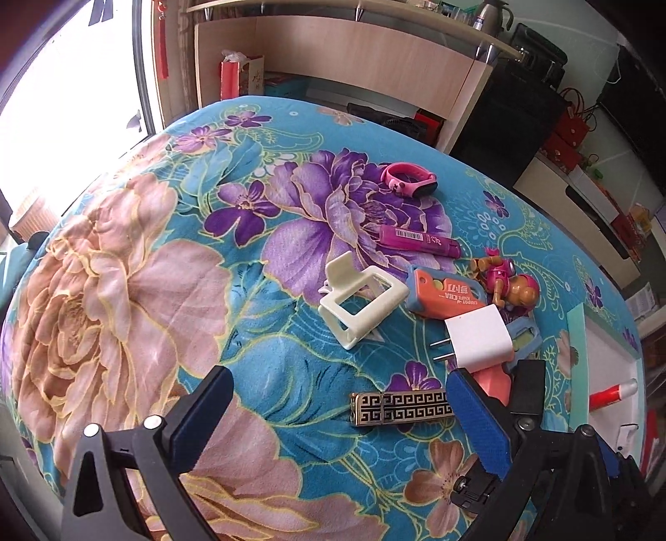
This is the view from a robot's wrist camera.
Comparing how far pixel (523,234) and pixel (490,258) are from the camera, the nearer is pixel (490,258).
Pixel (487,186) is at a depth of 30 centimeters.
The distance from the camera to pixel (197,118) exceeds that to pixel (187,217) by 9 centimeters.
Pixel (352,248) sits 21 centimeters from the camera.
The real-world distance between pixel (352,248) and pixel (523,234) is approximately 25 centimeters.
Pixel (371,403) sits 14 centimeters from the camera.
